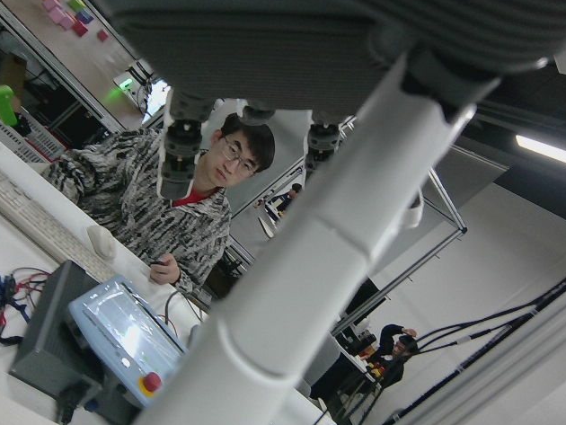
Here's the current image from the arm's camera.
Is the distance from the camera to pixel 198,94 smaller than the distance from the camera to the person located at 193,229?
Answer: yes
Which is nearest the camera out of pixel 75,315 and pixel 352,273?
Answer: pixel 352,273
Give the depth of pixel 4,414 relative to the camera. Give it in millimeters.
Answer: approx. 441 millimetres
